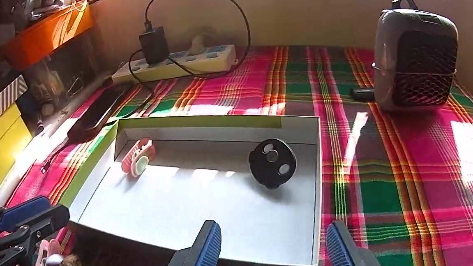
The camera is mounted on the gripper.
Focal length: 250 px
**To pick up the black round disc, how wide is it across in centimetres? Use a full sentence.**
The black round disc has a width of 4.1 centimetres.

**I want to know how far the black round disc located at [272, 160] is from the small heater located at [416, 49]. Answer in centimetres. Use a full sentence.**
Measured in 3D, the distance from the black round disc located at [272, 160] to the small heater located at [416, 49] is 20.4 centimetres.

